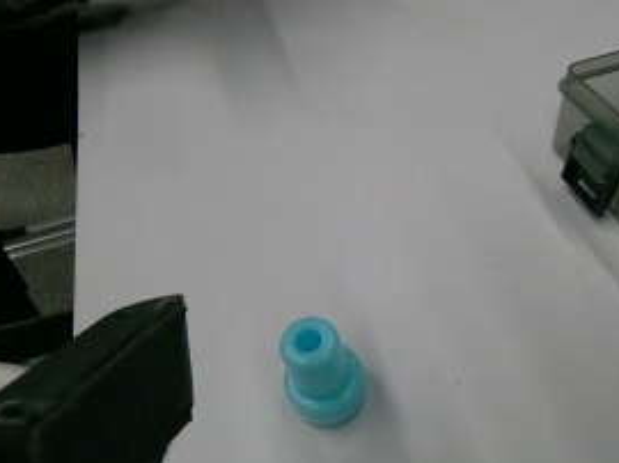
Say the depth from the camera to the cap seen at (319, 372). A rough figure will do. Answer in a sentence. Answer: Looking through the camera, the cap seen at (319, 372) is about 15cm away.
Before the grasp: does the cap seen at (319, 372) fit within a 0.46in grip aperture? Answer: No
